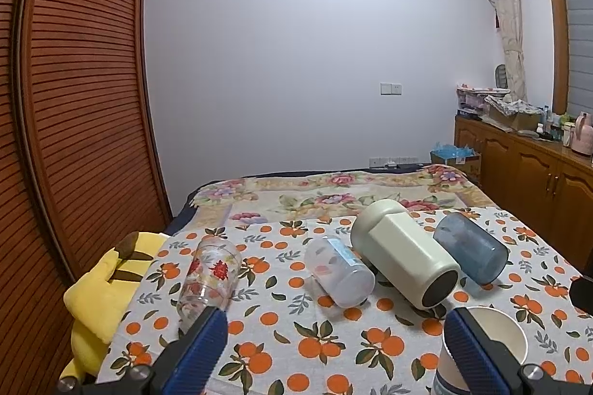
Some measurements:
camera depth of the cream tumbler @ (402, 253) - 32 cm
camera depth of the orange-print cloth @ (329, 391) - 24 cm
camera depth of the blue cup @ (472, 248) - 36 cm
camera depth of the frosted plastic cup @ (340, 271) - 32 cm
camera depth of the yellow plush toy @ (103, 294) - 43 cm
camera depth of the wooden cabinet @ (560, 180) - 125 cm
